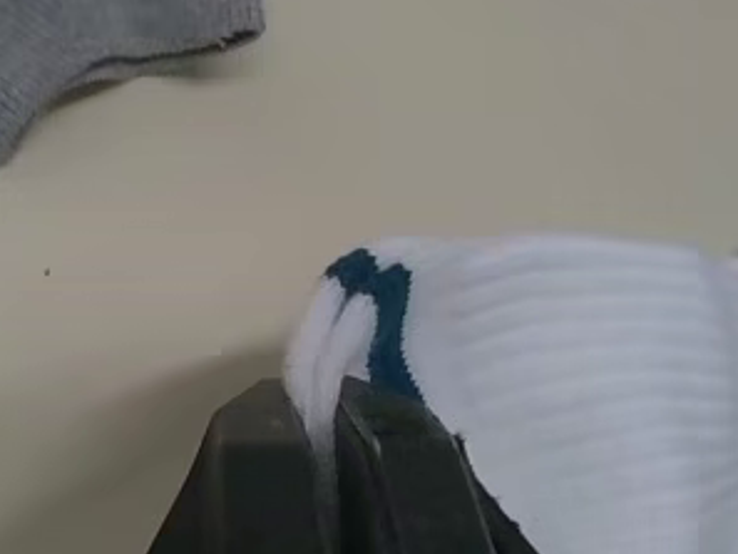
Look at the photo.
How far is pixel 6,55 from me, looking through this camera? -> 15.5 centimetres
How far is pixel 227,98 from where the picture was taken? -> 19.5 centimetres
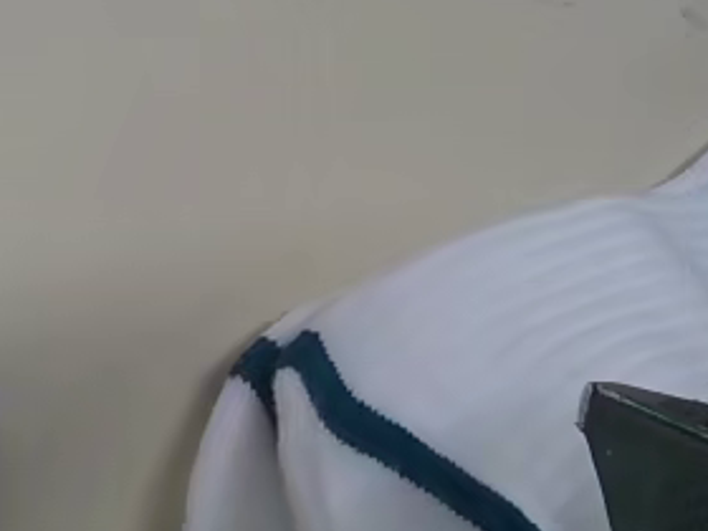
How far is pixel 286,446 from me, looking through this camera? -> 11.7 centimetres
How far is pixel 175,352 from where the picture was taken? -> 11.9 centimetres
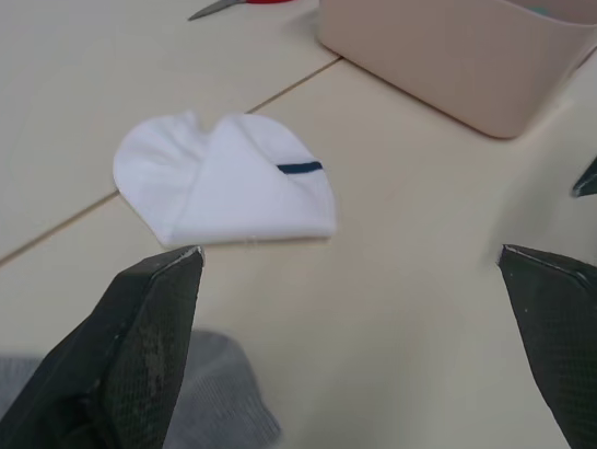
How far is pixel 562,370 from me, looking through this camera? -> 7.4 centimetres
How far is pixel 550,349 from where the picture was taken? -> 7.9 centimetres
